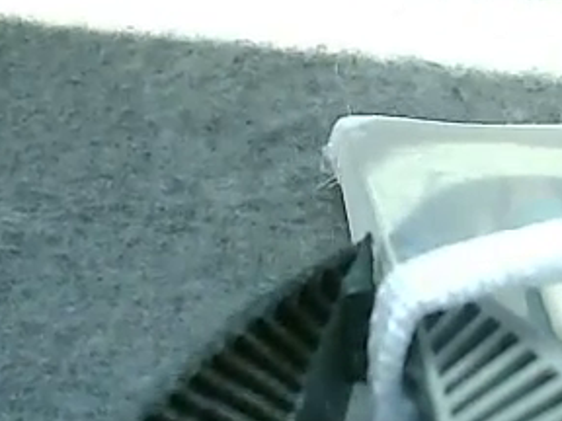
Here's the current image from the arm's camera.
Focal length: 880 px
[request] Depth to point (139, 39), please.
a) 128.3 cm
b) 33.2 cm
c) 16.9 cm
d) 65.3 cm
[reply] b) 33.2 cm
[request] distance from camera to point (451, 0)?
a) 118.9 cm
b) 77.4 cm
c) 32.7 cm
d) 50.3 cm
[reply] c) 32.7 cm
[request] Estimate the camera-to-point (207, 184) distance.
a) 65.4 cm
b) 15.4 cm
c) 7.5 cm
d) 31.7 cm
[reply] d) 31.7 cm
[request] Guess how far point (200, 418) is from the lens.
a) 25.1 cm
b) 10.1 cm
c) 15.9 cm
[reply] b) 10.1 cm
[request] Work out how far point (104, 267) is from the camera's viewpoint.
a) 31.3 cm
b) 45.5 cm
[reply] a) 31.3 cm
